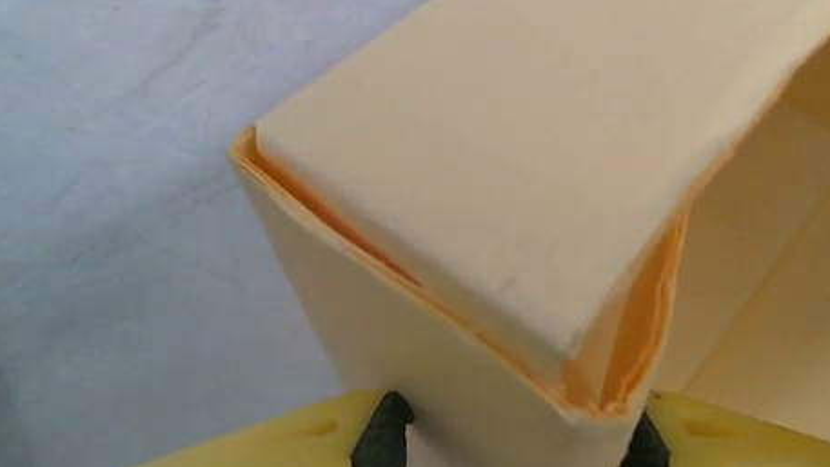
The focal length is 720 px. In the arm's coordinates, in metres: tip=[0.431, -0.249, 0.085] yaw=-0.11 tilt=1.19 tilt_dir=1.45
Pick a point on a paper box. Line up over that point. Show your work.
Paper box: pixel (553, 139)
Going straight down, the gripper lands at: (511, 428)
Error right in the image ≈ 0.002 m
Error up in the image ≈ 0.006 m
Image right, in the arm's axes = (cos(yaw), sin(yaw)) = (cos(-0.11), sin(-0.11)) = (0.994, -0.110)
Image up, in the arm's axes = (-sin(yaw), cos(yaw)) = (0.110, 0.994)
Move = error right * image right + error up * image up = 0.002 * (0.994, -0.110) + 0.006 * (0.110, 0.994) = (0.003, 0.006) m
New position = tip + move = (0.431, -0.249) + (0.003, 0.006) = (0.434, -0.243) m
Distance to move = sqrt(0.003^2 + 0.006^2) = 0.007 m
Already lined up (within 0.02 m)? 0.007 < 0.02, so yes
